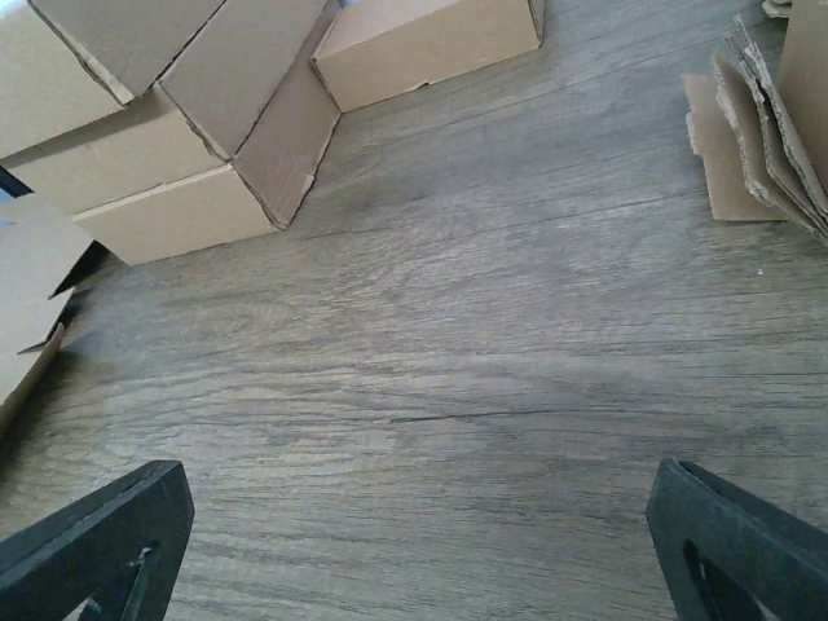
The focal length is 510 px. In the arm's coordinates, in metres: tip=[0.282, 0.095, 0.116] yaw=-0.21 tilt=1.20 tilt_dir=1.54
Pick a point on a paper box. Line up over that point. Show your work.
Paper box: at (249, 197)
Where the gripper would land: (549, 603)
Error right in the picture ≈ -0.158 m
Error up in the picture ≈ 0.257 m
Picture right, in the arm's axes = (cos(yaw), sin(yaw)) = (cos(-0.21), sin(-0.21)) = (0.978, -0.208)
Picture up, in the arm's axes = (-sin(yaw), cos(yaw)) = (0.208, 0.978)
Move = error right * picture right + error up * picture up = -0.158 * (0.978, -0.208) + 0.257 * (0.208, 0.978) = (-0.101, 0.284) m
New position = tip + move = (0.282, 0.095) + (-0.101, 0.284) = (0.181, 0.379) m
Distance to move = sqrt((-0.101)^2 + 0.284^2) = 0.301 m
Lined up already (within 0.02 m)? 0.301 >= 0.02, so no
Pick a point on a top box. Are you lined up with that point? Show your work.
Top box: at (79, 57)
Where the gripper would land: (549, 603)
Error right in the picture ≈ -0.172 m
Error up in the picture ≈ 0.239 m
Picture right, in the arm's axes = (cos(yaw), sin(yaw)) = (cos(-0.21), sin(-0.21)) = (0.978, -0.208)
Picture up, in the arm's axes = (-sin(yaw), cos(yaw)) = (0.208, 0.978)
Move = error right * picture right + error up * picture up = -0.172 * (0.978, -0.208) + 0.239 * (0.208, 0.978) = (-0.119, 0.270) m
New position = tip + move = (0.282, 0.095) + (-0.119, 0.270) = (0.163, 0.365) m
Distance to move = sqrt((-0.119)^2 + 0.270^2) = 0.295 m
Lined up (within 0.02 m)? 0.295 >= 0.02, so no
